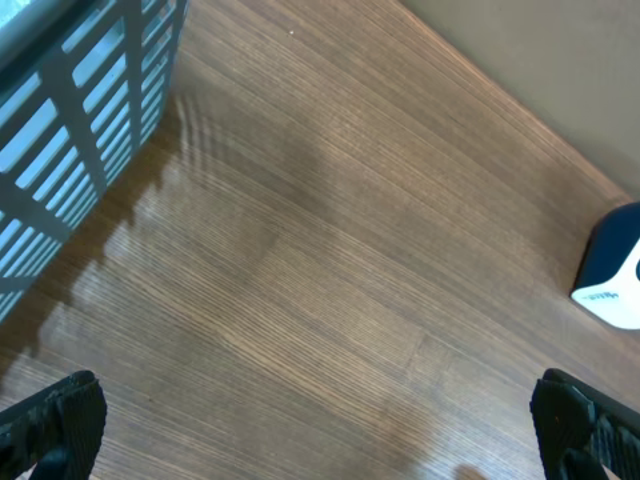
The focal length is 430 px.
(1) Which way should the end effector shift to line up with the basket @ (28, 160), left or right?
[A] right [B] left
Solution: [B] left
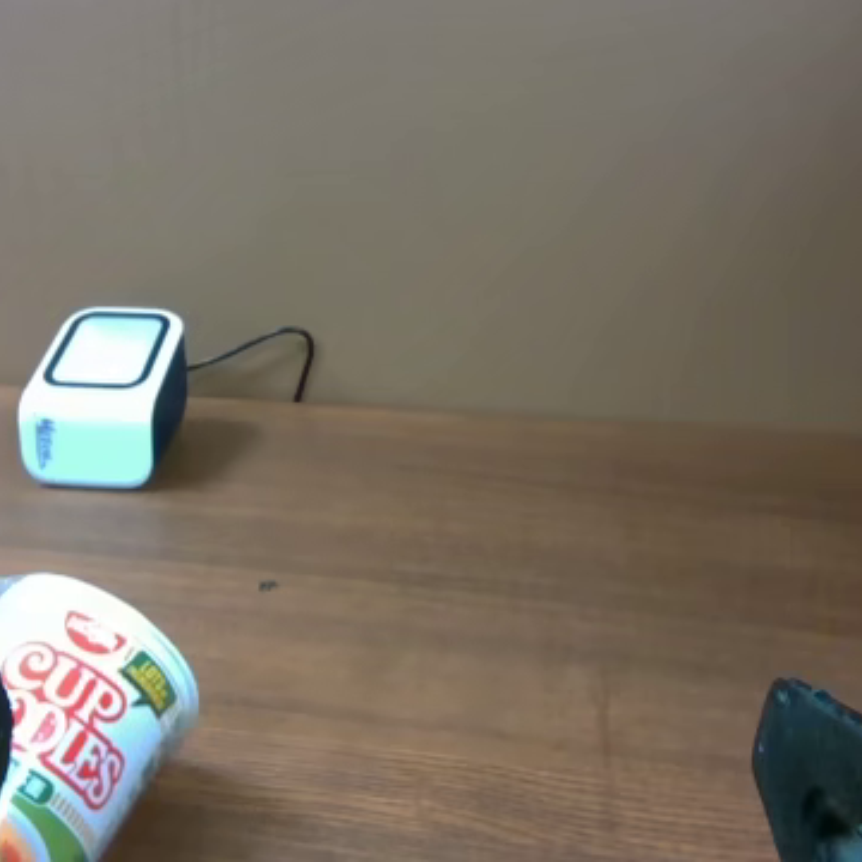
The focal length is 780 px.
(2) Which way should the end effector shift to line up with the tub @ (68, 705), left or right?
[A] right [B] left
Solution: [B] left
